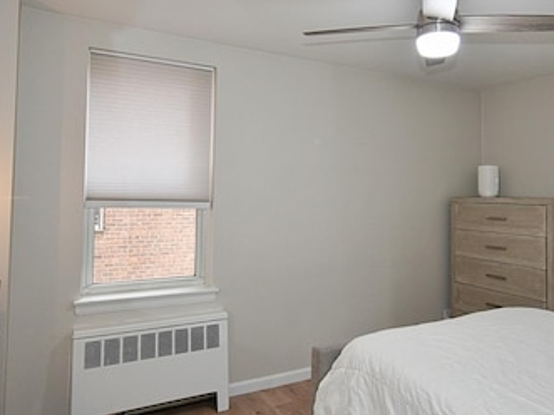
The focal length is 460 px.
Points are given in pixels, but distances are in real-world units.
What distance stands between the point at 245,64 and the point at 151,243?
139 cm

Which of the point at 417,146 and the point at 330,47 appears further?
the point at 417,146

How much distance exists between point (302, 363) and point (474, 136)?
260 centimetres

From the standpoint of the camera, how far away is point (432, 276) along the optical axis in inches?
161

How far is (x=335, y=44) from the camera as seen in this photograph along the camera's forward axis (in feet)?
10.2

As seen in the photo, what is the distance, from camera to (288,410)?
3130 millimetres

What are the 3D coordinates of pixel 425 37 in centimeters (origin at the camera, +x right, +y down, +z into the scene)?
(62, -70, 180)

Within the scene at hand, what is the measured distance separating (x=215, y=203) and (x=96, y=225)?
2.42 feet

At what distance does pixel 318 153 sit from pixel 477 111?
1.83 m

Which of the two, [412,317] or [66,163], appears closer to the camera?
[66,163]

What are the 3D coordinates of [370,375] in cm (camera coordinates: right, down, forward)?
(40, 70, 197)

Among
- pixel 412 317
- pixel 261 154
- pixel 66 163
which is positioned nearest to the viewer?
pixel 66 163

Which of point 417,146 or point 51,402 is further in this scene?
point 417,146

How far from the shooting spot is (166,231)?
3.25 metres

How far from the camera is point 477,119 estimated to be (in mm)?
4268

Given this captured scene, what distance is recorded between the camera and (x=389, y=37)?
2.88 meters

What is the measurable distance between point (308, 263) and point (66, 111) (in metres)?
1.93

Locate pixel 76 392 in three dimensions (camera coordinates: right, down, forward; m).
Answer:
(-1.08, 1.01, 2.80)

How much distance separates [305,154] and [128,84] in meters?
1.33

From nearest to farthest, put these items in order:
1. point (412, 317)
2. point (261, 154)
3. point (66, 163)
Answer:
point (66, 163) → point (261, 154) → point (412, 317)

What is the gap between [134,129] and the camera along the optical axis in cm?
302

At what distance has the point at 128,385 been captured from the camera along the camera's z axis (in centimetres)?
291

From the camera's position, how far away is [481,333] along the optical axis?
2.22 meters
